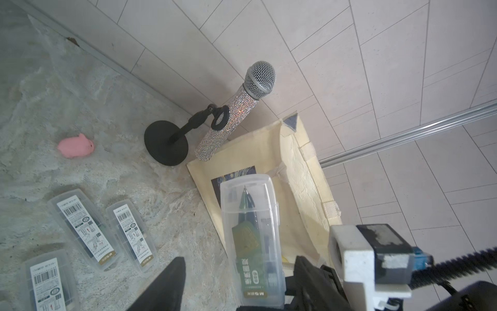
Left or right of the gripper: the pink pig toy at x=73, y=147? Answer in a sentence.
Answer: The pink pig toy at x=73, y=147 lies to the gripper's left.
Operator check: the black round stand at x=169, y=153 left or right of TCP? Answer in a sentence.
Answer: The black round stand at x=169, y=153 lies to the gripper's left.
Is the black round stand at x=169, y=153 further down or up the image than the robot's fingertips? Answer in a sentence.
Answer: The black round stand at x=169, y=153 is further up in the image.
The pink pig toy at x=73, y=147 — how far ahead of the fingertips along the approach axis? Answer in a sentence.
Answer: Along the gripper's pointing direction, the pink pig toy at x=73, y=147 lies ahead of the fingertips by 20.3 cm.
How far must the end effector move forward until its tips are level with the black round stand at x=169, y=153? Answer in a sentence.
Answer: Looking down the gripper's axis, the fingertips are behind the black round stand at x=169, y=153 by 33.0 cm.
